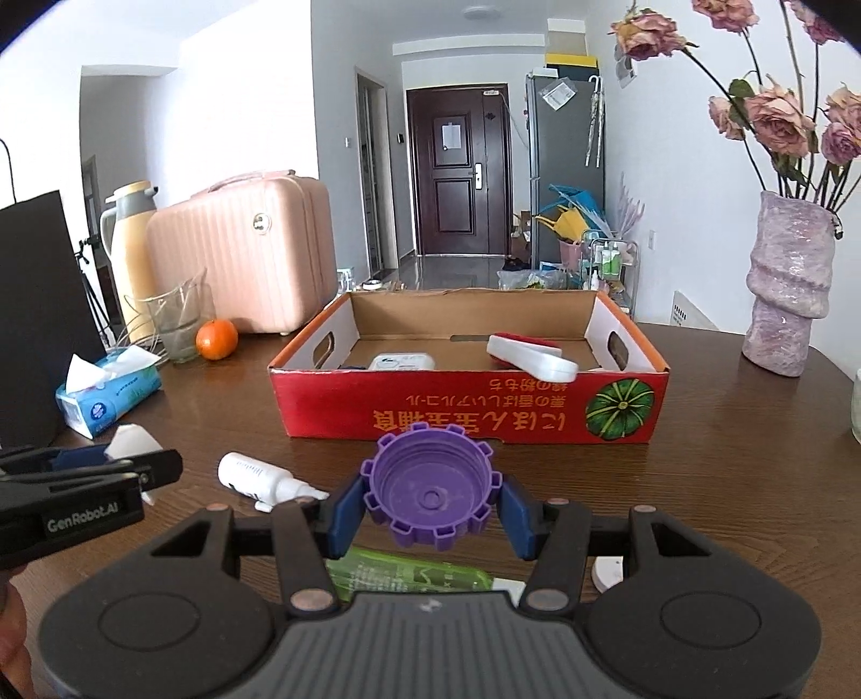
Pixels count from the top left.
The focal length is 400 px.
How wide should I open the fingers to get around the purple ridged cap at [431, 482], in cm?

Roughly 4.6 cm.

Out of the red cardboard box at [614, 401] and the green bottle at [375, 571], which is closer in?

Looks like the green bottle.

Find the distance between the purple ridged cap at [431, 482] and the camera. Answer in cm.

Roughly 14.6 cm.

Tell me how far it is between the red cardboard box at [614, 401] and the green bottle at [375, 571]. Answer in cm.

I'd say 21.6 cm.

